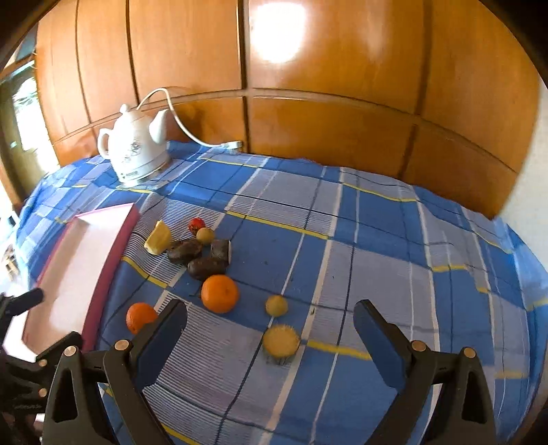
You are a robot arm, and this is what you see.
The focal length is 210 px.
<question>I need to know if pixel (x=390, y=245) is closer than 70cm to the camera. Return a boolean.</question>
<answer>True</answer>
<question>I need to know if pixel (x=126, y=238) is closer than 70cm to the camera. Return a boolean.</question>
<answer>True</answer>
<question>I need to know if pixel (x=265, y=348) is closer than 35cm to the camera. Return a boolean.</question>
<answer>True</answer>
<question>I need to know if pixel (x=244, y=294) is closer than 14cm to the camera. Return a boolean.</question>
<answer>False</answer>
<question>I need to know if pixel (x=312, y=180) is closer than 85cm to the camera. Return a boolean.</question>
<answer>True</answer>
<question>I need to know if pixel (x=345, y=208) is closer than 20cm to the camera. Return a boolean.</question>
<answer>False</answer>
